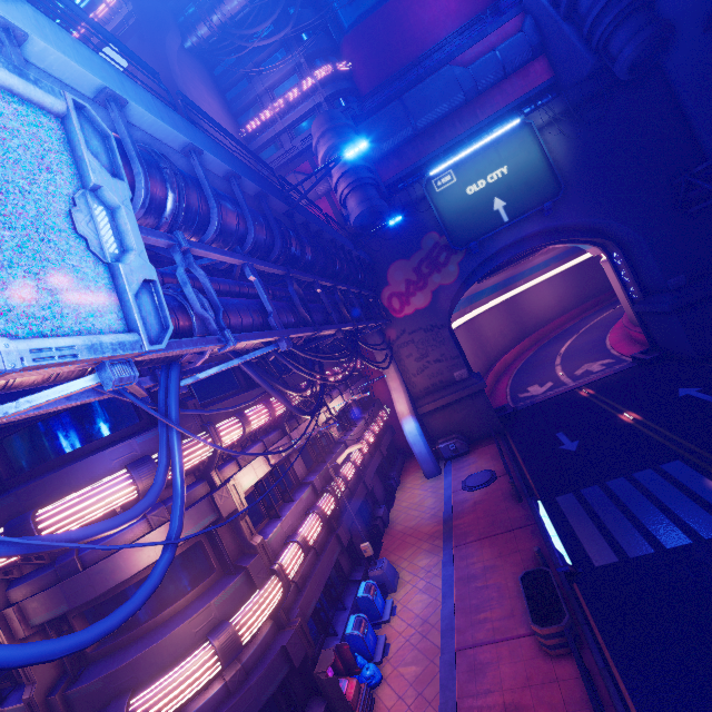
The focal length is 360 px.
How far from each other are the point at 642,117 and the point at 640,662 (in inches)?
1099

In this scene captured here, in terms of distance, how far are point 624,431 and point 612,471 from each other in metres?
3.90

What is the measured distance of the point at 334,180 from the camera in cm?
2367

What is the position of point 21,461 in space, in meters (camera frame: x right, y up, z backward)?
(-8.45, -2.66, -9.00)

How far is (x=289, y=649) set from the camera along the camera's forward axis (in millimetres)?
10070

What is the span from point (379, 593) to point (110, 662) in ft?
29.7

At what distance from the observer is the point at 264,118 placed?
37.2 metres

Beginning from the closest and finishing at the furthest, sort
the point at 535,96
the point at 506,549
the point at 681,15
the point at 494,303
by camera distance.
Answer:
the point at 506,549 → the point at 681,15 → the point at 535,96 → the point at 494,303

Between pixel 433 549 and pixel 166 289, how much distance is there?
15.6 meters

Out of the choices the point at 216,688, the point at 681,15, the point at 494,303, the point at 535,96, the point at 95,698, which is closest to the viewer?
the point at 95,698

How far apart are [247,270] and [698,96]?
27.8 metres

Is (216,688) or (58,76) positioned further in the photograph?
(216,688)

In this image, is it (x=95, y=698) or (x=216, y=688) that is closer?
(x=95, y=698)

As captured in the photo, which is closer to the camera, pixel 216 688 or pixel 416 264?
pixel 216 688

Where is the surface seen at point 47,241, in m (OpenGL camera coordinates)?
(-3.10, 1.14, -3.57)

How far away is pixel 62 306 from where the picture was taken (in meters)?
3.55

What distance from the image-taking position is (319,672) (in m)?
9.92

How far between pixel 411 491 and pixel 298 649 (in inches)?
551

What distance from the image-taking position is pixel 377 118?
2708 centimetres

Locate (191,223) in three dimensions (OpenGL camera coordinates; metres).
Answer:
(-3.48, 2.82, -7.56)

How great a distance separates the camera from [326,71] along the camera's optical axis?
3519cm

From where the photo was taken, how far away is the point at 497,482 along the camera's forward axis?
1927 cm

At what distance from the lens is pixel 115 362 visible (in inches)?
181
